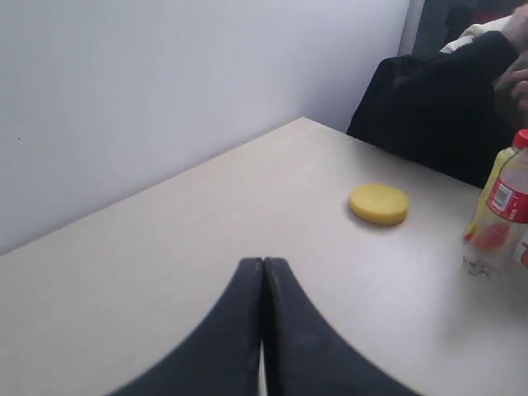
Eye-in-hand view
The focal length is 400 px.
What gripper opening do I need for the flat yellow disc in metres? roughly 0.102 m
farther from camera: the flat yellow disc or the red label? Farther: the flat yellow disc
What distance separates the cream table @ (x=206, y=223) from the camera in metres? I'd say 0.672 m.
